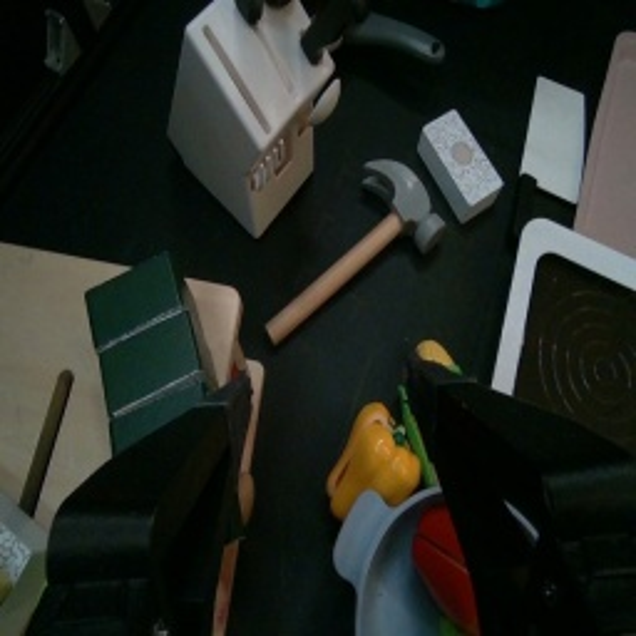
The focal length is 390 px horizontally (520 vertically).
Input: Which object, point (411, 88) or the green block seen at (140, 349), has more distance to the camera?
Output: Point (411, 88).
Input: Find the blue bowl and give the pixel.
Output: (391, 547)
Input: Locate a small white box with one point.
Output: (460, 160)
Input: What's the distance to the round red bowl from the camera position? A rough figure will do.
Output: No round red bowl in this image.
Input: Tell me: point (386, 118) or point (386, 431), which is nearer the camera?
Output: Point (386, 431).
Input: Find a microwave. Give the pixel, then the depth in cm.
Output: No microwave in this image.
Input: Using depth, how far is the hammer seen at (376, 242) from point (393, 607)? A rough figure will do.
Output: ~19 centimetres.
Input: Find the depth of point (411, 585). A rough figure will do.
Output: ~24 centimetres.
